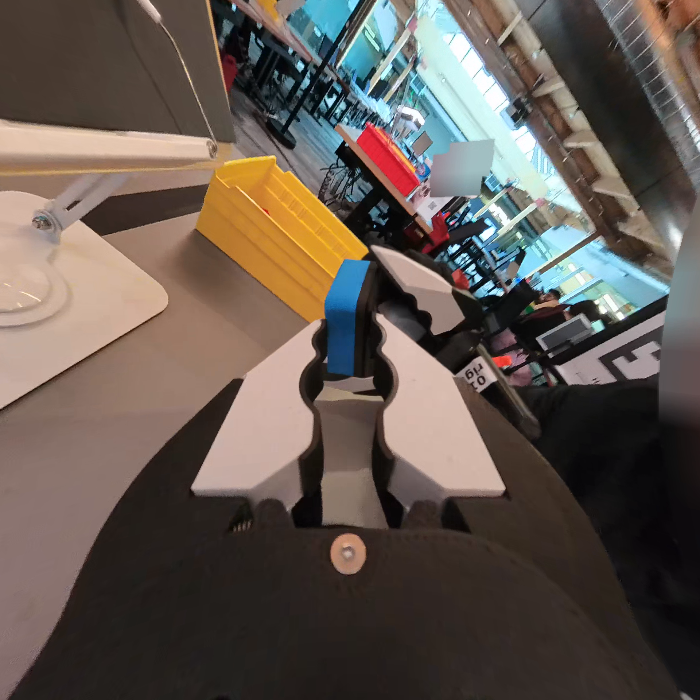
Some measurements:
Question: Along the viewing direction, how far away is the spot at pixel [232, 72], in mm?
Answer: Roughly 2673mm.

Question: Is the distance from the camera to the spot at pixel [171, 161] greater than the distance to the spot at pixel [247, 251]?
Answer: Nope.

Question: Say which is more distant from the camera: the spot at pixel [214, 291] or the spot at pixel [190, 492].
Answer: The spot at pixel [214, 291].

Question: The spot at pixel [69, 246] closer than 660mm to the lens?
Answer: Yep.

